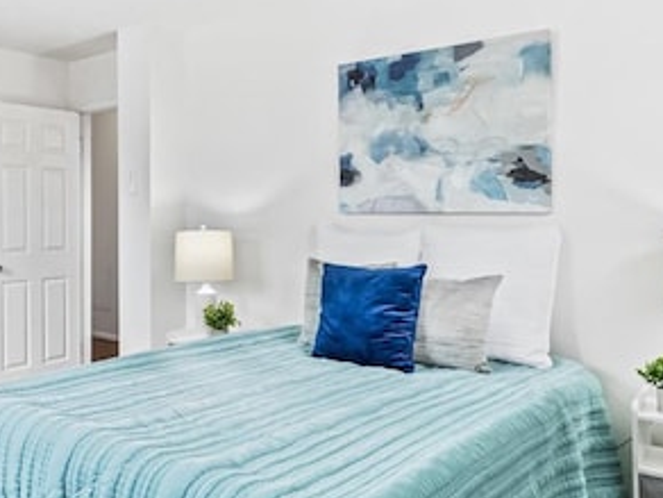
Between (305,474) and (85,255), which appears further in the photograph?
(85,255)

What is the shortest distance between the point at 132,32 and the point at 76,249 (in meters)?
1.75

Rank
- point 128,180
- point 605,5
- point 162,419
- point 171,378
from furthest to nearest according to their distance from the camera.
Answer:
point 128,180 → point 605,5 → point 171,378 → point 162,419

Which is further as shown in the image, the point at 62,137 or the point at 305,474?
the point at 62,137

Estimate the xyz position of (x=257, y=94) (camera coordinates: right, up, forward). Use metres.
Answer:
(-0.44, 0.90, 4.04)

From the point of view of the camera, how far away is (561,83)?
3145 mm

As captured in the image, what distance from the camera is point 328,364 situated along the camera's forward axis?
2775 mm

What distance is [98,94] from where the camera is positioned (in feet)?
16.1

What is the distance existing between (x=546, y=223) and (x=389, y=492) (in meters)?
2.00

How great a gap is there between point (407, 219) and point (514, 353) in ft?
2.86

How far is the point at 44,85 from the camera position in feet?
15.9

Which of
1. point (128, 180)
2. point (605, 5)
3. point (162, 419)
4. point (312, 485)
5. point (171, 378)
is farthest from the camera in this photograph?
point (128, 180)

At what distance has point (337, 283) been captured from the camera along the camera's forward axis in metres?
2.97

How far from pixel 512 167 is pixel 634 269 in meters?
0.63

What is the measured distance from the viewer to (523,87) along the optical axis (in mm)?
3202

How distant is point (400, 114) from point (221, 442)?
2204 millimetres

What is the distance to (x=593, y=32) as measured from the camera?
3.08 meters

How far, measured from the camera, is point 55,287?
489 centimetres

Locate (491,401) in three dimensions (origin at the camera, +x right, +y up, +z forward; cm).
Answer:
(47, -46, 229)

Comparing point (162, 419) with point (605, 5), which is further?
point (605, 5)

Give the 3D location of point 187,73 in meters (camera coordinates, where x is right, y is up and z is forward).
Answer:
(-0.93, 1.12, 4.34)

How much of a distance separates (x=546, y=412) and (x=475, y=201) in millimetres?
1244

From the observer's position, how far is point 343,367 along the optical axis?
2740 millimetres
